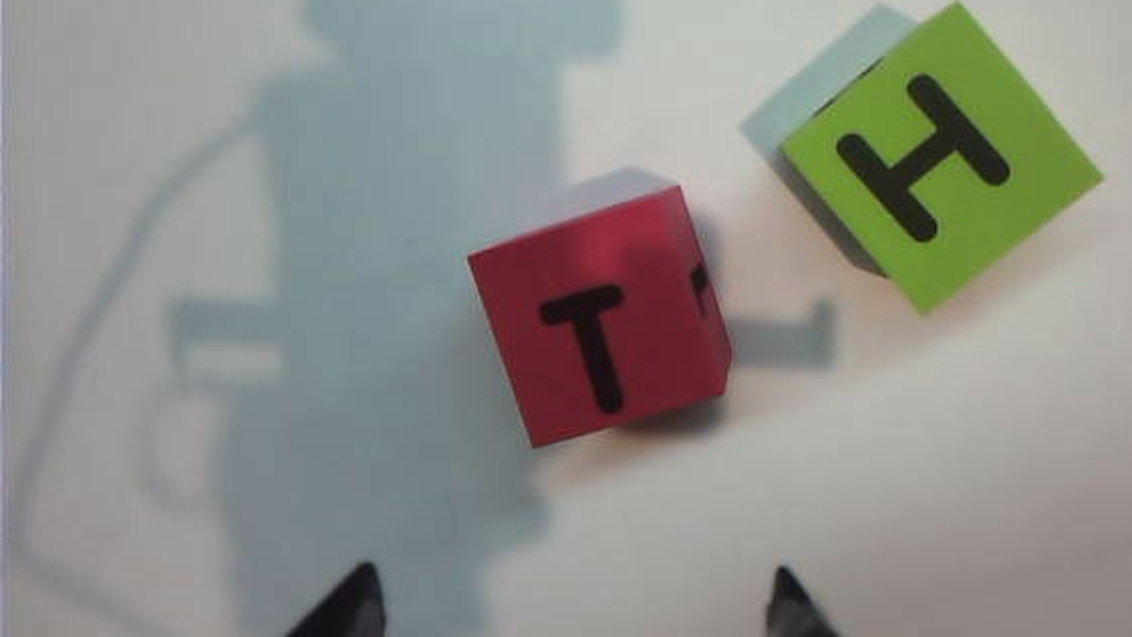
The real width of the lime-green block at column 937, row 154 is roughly 5 cm.
